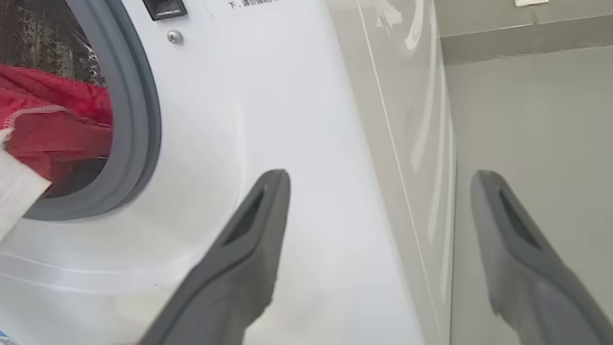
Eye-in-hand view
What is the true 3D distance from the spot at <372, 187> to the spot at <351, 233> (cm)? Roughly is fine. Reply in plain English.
distance from the spot at <372, 187> to the spot at <351, 233> is roughly 5 cm
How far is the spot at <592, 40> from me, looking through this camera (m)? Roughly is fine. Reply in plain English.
The estimated depth of the spot at <592, 40> from the camera is 0.92 m.
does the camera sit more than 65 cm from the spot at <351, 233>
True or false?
false
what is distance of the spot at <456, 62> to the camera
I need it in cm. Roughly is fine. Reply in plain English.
Measured from the camera, the spot at <456, 62> is 105 cm away.
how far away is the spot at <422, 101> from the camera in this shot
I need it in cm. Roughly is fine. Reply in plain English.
The spot at <422, 101> lies at roughly 46 cm from the camera.
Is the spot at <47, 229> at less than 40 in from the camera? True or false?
true
